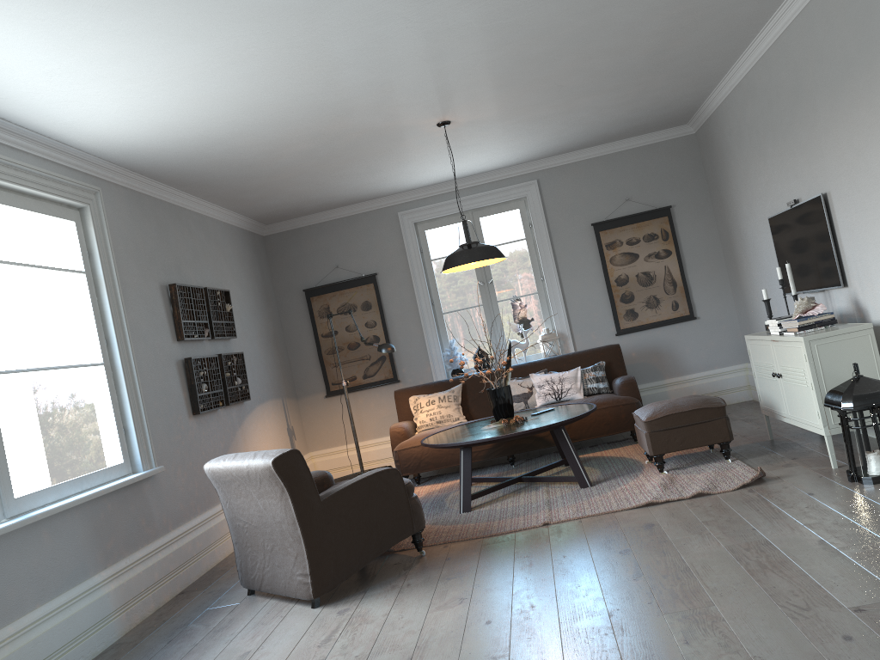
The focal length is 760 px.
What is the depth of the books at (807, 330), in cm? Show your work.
Edges: (783, 333), (837, 324)
Real span ≈ 33.0 cm
Span in pixels = √((837 - 783)² + (333 - 324)²) = 55 px
Distance = focal length · real span / span in pixels = 760 · 33.0 / 55 = 456.0 cm
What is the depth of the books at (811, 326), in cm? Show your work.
Edges: (786, 331), (837, 320)
Real span ≈ 31.6 cm
Span in pixels = √((837 - 786)² + (331 - 320)²) = 52 px
Distance = focal length · real span / span in pixels = 760 · 31.6 / 52 = 461.8 cm
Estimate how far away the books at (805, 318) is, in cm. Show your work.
Edges: (781, 322), (834, 316)
Real span ≈ 32.8 cm
Span in pixels = √((834 - 781)² + (322 - 316)²) = 53 px
Distance = focal length · real span / span in pixels = 760 · 32.8 / 53 = 470.3 cm
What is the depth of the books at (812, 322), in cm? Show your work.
Edges: (783, 326), (835, 318)
Real span ≈ 32.5 cm
Span in pixels = √((835 - 783)² + (326 - 318)²) = 53 px
Distance = focal length · real span / span in pixels = 760 · 32.5 / 53 = 466.0 cm
